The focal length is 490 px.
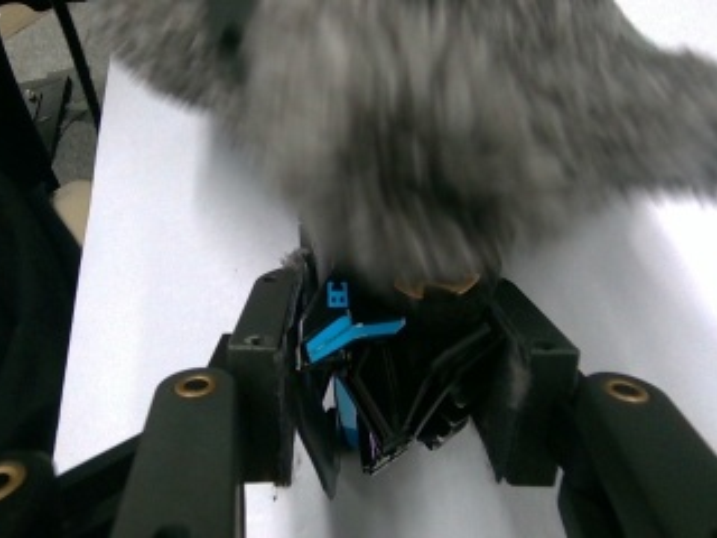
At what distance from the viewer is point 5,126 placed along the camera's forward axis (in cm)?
39.1

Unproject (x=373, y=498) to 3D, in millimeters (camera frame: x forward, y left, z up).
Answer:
(119, -3, -56)

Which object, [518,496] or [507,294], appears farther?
[518,496]

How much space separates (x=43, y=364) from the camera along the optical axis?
0.205m

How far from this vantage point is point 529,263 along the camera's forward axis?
0.496 ft

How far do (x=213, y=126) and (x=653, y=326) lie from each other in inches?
6.45

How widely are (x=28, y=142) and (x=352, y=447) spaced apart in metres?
0.445

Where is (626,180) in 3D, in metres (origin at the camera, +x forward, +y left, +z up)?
(0.084, -0.045, 0.015)

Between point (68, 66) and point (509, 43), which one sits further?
point (68, 66)

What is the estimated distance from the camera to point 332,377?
0.291 feet

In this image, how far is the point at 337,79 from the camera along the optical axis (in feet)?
0.218

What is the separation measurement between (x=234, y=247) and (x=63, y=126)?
1.283m

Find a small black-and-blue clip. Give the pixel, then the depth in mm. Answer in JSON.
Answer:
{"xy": [384, 388], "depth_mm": 84}

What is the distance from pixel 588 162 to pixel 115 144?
0.570 ft

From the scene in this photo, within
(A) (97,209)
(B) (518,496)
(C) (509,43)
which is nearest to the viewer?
(C) (509,43)

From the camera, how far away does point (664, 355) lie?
135 mm

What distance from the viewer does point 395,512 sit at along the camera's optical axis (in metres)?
0.117

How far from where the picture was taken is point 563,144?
75mm
